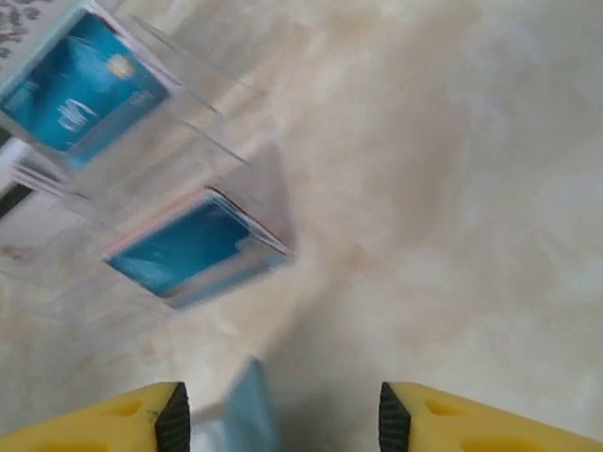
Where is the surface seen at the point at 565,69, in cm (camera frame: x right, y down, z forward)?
(10.3, -6.1, 20.2)

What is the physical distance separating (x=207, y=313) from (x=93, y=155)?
109mm

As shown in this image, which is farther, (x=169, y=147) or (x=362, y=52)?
(x=169, y=147)

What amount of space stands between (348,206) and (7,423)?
13.67 inches

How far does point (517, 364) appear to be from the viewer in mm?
187

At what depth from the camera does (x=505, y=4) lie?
0.22 metres

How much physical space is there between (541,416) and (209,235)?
0.16 meters

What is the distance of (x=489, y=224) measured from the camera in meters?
0.21

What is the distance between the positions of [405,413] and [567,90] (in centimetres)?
17.0

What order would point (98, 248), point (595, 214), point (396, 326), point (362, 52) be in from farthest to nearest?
point (98, 248)
point (362, 52)
point (396, 326)
point (595, 214)

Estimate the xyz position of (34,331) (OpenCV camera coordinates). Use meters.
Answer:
(-0.221, 0.087, 0.414)

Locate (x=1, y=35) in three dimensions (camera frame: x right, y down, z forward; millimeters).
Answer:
(-301, -191, 493)

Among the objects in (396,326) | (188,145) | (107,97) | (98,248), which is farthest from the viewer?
(98,248)

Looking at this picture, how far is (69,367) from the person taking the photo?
0.37 m

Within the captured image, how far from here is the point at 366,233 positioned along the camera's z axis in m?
0.24

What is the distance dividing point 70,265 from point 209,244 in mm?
202

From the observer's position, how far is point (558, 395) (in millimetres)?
177

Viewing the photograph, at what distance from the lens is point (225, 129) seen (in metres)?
0.32

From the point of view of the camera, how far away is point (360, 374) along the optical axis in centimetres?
22.5

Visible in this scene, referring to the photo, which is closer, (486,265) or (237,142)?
(486,265)

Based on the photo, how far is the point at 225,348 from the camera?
277 millimetres

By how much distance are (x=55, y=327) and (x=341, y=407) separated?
0.27 m

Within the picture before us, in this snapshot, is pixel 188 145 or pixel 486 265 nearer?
pixel 486 265
